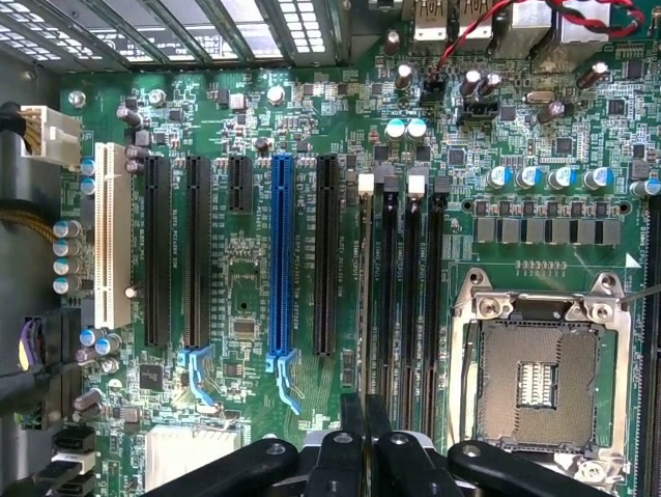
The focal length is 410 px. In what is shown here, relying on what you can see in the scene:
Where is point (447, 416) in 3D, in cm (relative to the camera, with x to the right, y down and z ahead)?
(5.3, 7.7, 18.5)

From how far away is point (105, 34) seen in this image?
0.549 ft

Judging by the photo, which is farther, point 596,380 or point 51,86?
point 51,86

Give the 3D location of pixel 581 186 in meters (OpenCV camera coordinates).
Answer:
(0.110, -0.027, 0.178)

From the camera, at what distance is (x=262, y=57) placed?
185mm

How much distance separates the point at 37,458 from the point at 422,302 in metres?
0.20

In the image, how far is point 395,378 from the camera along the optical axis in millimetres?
187

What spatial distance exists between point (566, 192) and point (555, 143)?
0.072 ft

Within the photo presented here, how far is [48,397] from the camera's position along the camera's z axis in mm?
185

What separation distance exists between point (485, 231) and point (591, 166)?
54 mm

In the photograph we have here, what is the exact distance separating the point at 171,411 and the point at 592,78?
243 mm

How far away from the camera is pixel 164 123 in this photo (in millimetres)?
197

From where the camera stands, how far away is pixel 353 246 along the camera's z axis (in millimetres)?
189

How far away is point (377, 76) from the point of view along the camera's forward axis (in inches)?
7.34

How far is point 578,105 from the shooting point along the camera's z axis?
0.18 meters

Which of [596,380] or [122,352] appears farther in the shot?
[122,352]

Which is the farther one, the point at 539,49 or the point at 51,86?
the point at 51,86
